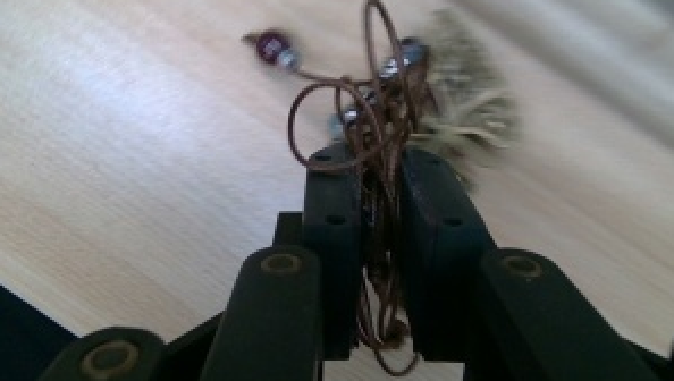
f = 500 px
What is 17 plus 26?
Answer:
17 plus 26 is 43.
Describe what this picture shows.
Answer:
A black gripper is holding a bundle of brown cord with beads and a frayed tan tuft above a light wood-grain surface.
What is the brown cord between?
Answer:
The brown cord is between the two black jaws of the gripper.
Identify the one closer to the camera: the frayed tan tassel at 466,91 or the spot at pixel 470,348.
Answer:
The nearer one is the spot at pixel 470,348.
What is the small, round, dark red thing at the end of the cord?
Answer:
It looks like a bead.
